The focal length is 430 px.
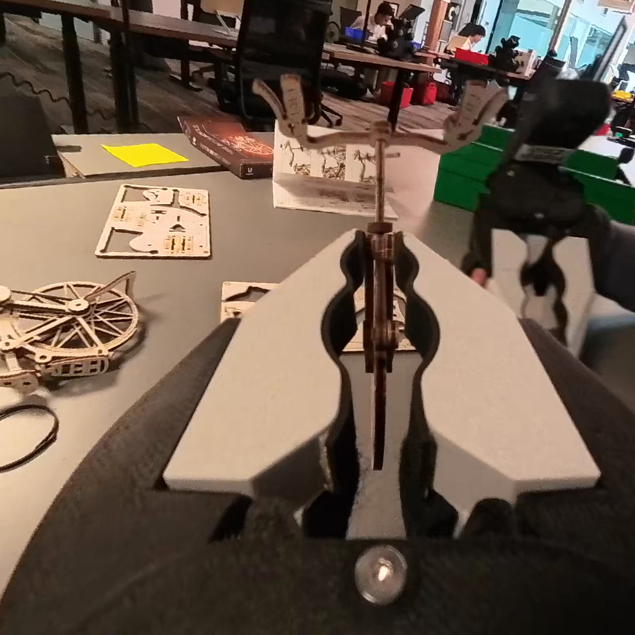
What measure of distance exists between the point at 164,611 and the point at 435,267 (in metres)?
0.085

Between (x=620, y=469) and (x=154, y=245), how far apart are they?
1.365ft

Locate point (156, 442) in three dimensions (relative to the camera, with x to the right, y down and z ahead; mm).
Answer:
(-24, 19, 76)

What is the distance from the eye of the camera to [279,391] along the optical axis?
0.268ft

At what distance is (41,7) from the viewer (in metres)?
1.869

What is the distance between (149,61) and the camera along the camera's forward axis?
470.3 cm

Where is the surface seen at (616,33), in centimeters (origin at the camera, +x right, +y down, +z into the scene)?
(115.9, -110.3, 140.4)

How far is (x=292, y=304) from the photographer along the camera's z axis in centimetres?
10.1

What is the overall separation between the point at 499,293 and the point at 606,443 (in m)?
0.232

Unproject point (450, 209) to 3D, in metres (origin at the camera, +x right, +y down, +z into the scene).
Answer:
(0.207, -0.168, 0.620)

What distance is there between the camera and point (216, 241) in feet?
1.474

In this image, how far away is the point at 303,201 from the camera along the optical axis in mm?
564

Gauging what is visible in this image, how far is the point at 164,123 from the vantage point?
10.346 ft

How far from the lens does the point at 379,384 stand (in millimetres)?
139

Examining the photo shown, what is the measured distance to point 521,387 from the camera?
0.075m
